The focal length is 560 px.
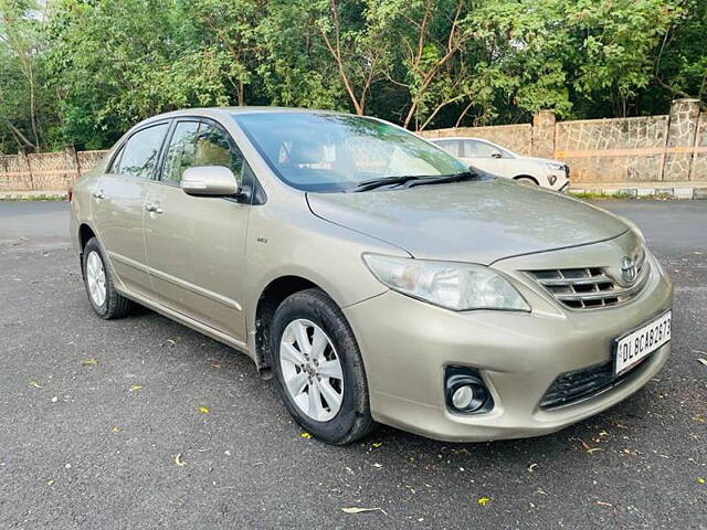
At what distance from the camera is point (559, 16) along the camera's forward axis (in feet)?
44.5

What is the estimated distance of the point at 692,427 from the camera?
2621 mm

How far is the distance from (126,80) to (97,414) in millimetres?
17648

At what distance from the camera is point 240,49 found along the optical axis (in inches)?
645

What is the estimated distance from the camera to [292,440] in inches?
105

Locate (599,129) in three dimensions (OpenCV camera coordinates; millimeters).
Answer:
(6252, -3442, 14320)

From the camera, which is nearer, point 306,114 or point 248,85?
point 306,114

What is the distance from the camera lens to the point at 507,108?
1728 cm

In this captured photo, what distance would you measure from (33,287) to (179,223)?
347 cm

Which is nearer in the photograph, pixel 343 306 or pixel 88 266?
pixel 343 306

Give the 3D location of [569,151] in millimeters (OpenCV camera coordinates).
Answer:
(5619, -2946, 14648)

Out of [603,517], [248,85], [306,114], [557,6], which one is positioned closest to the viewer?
[603,517]

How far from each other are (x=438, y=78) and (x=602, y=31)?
4230mm

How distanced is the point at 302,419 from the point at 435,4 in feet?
43.9

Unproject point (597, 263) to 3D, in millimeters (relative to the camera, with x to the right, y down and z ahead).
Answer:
(993, -7, 2295)

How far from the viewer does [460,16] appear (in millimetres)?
14680

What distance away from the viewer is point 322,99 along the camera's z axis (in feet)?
53.4

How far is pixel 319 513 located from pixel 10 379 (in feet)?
7.96

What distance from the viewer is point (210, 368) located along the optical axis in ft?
11.6

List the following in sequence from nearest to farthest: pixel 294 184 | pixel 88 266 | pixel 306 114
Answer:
pixel 294 184 → pixel 306 114 → pixel 88 266

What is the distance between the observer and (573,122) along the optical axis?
14453mm

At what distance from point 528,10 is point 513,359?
13.4 meters

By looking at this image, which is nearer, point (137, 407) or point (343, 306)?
point (343, 306)
